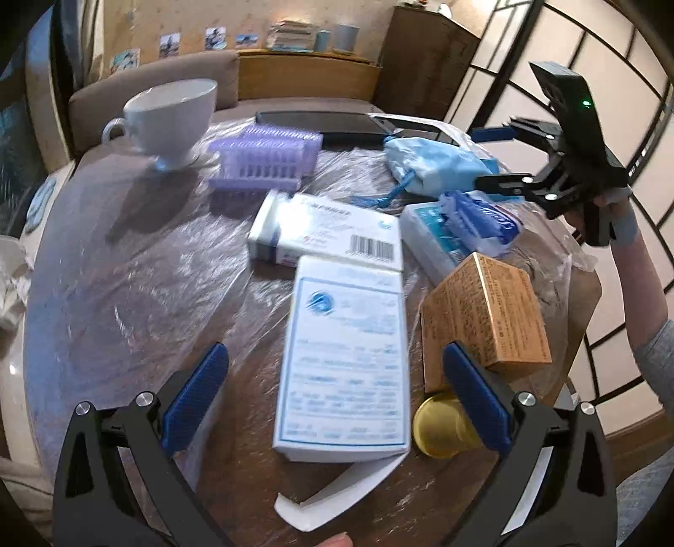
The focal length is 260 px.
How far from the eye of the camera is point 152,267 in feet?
0.45

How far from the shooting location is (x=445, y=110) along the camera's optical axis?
1519 millimetres

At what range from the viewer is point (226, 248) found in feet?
0.51

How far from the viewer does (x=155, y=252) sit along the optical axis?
14.2 centimetres

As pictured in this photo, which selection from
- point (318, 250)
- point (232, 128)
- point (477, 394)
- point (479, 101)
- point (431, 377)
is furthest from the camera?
point (479, 101)

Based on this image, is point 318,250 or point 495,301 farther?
point 318,250

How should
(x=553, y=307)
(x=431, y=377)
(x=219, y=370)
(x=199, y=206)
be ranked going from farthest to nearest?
(x=553, y=307) > (x=199, y=206) > (x=431, y=377) > (x=219, y=370)

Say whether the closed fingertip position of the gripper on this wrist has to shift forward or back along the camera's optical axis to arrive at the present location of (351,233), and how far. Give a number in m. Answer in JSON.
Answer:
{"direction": "forward", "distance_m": 0.031}

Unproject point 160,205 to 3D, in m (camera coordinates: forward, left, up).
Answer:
(0.165, 0.138, 0.054)

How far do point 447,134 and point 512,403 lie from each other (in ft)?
1.48

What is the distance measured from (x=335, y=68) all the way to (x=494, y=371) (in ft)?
5.90

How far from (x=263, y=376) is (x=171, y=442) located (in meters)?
0.07

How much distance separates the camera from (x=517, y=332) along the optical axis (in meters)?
0.09

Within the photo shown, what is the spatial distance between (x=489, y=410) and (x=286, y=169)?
7.74 inches

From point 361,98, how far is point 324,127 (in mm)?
1700

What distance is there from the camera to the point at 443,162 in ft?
0.65

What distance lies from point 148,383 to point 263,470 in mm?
72

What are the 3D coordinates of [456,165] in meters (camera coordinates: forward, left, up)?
(0.194, -0.106, 0.094)

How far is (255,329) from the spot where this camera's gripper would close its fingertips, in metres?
0.04

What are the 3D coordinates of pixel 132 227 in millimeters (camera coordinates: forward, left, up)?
(148, 153, 35)

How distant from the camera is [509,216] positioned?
0.14m

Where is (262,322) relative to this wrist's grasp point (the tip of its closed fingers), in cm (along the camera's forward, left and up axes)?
(0.4, 3.9, 0.9)

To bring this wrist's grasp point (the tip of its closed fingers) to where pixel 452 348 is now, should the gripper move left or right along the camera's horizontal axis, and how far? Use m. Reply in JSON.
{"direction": "right", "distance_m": 0.052}

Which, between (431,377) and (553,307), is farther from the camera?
(553,307)

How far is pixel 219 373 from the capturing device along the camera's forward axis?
0.319 feet

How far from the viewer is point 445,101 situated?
145.2 cm

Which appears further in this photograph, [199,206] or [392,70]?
[392,70]
